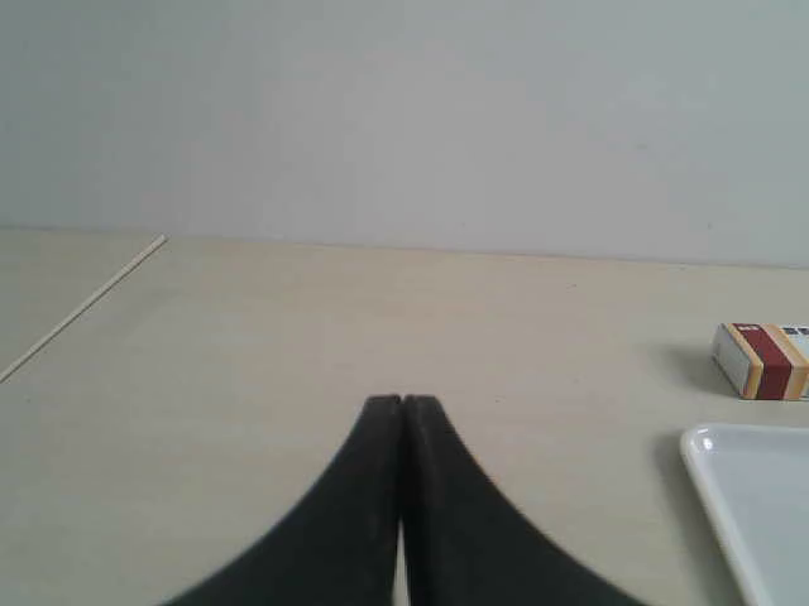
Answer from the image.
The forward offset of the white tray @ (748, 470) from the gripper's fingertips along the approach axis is 223mm.
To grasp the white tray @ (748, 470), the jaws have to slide right.
